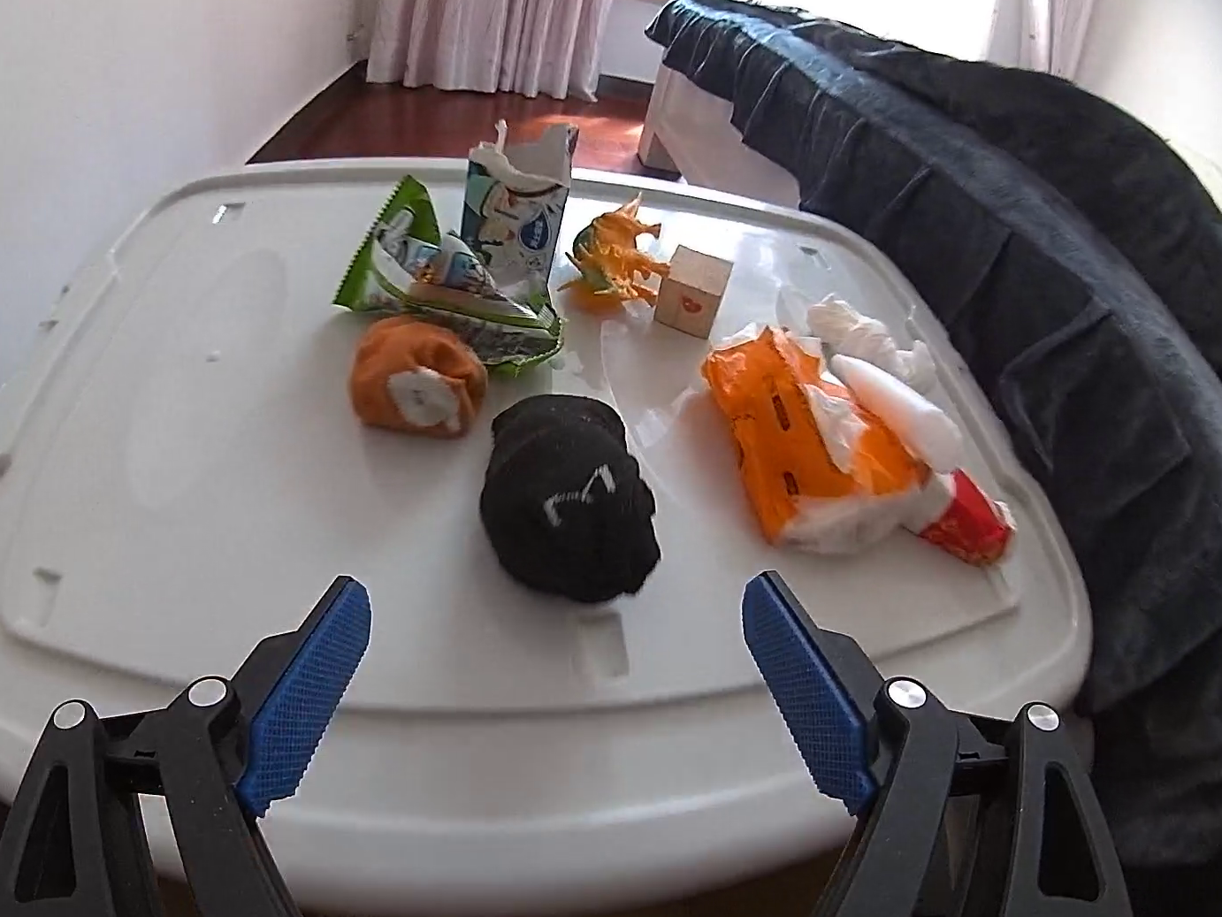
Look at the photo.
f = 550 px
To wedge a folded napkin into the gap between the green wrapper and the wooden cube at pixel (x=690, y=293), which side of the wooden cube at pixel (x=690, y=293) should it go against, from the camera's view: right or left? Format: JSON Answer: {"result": "left"}
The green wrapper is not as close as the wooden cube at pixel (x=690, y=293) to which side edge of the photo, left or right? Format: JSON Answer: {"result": "right"}
